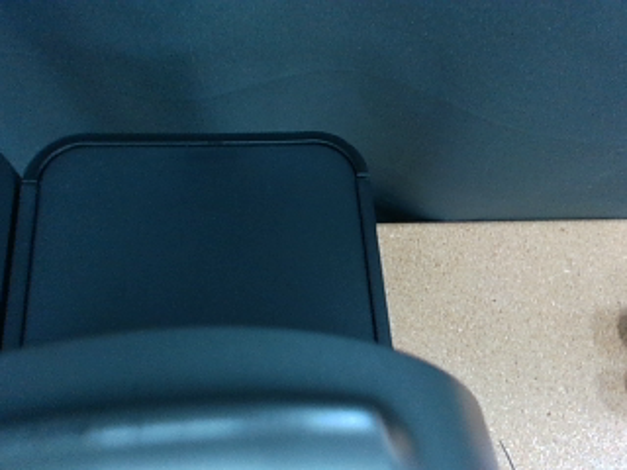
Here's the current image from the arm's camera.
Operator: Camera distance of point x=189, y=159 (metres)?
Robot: Its depth is about 0.212 m.
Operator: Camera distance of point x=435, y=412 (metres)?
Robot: Its depth is about 0.087 m.
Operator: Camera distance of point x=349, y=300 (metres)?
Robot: Its depth is about 0.201 m.
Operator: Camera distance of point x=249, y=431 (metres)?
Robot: Its depth is about 0.065 m.
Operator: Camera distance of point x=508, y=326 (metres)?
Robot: Its depth is about 0.526 m.
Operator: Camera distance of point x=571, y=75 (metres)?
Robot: Its depth is about 0.326 m.
